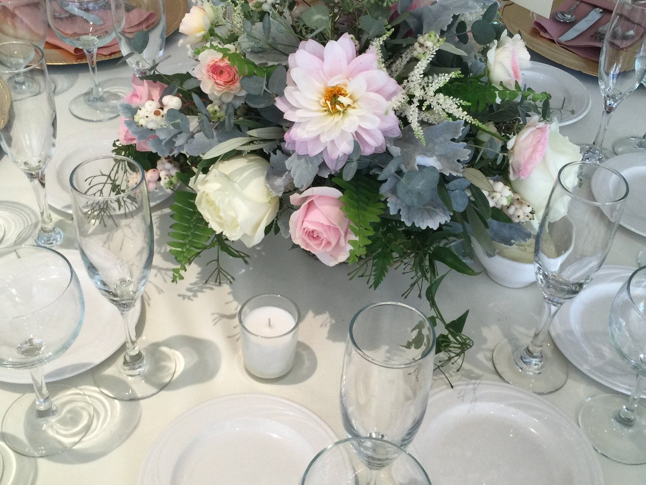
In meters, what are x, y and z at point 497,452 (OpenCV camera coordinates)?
(0.18, 0.22, 0.76)

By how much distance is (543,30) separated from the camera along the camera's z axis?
4.46 feet

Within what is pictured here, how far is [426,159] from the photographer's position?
2.47 feet

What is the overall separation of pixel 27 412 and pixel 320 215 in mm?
381

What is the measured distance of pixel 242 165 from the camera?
2.61ft

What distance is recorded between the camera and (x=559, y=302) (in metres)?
0.80

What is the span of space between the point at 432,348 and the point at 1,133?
65 centimetres

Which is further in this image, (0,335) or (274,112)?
(274,112)

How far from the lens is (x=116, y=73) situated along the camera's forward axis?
129cm

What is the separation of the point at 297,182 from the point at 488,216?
8.6 inches

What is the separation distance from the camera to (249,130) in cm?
81

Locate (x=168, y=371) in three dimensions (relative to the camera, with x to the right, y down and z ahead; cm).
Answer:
(-18, 15, 83)

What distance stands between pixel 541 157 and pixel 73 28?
0.81m

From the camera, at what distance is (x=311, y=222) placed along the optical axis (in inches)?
29.9

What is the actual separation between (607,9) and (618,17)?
0.33m

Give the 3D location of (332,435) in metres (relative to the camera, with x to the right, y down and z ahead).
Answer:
(0.01, 0.20, 0.75)

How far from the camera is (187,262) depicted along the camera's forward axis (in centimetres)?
84

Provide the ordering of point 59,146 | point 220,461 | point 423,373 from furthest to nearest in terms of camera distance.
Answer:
point 59,146, point 220,461, point 423,373

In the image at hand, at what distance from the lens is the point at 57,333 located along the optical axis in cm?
71

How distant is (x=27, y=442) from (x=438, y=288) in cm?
51

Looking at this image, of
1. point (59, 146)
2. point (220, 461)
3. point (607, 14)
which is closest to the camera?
point (220, 461)

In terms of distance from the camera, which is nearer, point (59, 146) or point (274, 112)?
point (274, 112)

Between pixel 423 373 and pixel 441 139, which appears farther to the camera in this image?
pixel 441 139
